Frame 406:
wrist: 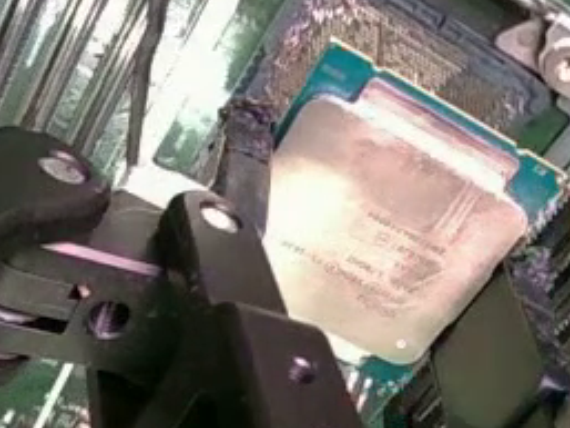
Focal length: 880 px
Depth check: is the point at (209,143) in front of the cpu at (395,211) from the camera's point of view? No.
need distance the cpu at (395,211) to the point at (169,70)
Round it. 6 centimeters.
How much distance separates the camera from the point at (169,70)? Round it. 17 centimeters.
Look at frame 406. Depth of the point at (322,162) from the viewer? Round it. 14 centimeters.
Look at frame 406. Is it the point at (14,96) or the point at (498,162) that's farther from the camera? The point at (14,96).
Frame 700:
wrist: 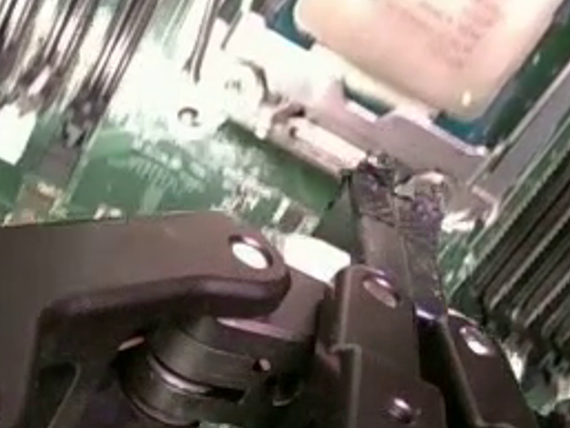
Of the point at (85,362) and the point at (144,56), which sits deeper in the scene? The point at (144,56).
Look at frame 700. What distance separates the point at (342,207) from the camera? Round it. 16 centimeters.
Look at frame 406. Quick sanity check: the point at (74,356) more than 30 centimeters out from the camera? No.
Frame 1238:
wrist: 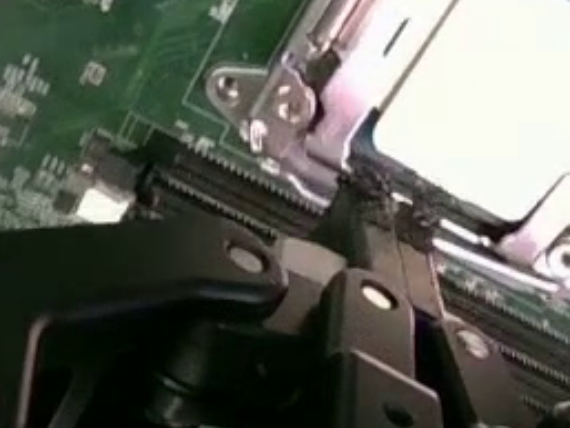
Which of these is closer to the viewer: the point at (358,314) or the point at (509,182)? The point at (358,314).
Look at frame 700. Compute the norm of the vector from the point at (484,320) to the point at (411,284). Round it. 7 centimeters.
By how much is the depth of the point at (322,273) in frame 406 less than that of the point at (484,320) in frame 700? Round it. 5 centimeters.
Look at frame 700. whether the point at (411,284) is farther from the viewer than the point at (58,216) No.
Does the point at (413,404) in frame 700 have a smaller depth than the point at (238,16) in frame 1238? Yes.
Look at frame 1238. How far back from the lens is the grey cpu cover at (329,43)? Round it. 17 centimeters.
